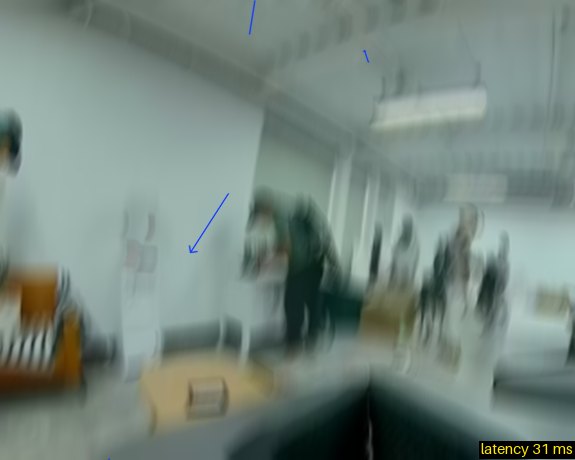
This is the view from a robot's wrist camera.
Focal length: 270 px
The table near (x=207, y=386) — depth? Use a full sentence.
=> The camera sees the table near (x=207, y=386) at a depth of 1.07 m.
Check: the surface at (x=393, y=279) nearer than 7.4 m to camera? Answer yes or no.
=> Yes.
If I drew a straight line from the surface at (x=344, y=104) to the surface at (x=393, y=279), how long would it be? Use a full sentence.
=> A straight line from the surface at (x=344, y=104) to the surface at (x=393, y=279) would be 2.48 m long.
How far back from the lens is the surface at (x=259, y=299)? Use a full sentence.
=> The camera is separated from the surface at (x=259, y=299) by 2.56 m.
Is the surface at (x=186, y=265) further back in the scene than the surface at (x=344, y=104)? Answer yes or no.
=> No.
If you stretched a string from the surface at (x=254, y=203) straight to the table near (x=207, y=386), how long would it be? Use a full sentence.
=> The real-world distance between the surface at (x=254, y=203) and the table near (x=207, y=386) is approximately 1.74 m.
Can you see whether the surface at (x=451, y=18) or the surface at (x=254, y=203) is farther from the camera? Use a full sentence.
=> Comparing the surface at (x=254, y=203) and the surface at (x=451, y=18), the more distant object is the surface at (x=254, y=203).
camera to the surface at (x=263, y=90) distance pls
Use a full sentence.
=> From the lens, the surface at (x=263, y=90) is about 2.77 m away.
